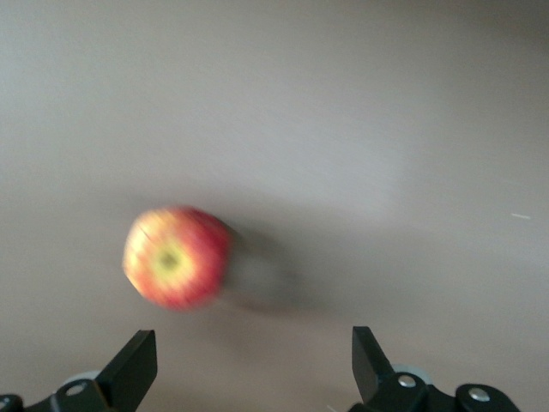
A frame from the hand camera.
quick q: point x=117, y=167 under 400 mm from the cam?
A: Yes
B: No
A
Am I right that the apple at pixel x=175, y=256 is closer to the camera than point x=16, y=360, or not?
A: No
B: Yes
B
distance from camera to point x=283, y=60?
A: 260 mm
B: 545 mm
A
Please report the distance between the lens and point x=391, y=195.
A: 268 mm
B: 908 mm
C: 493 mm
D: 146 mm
A
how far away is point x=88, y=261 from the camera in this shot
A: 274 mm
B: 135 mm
A
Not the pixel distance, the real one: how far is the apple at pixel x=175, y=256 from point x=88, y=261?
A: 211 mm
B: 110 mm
B
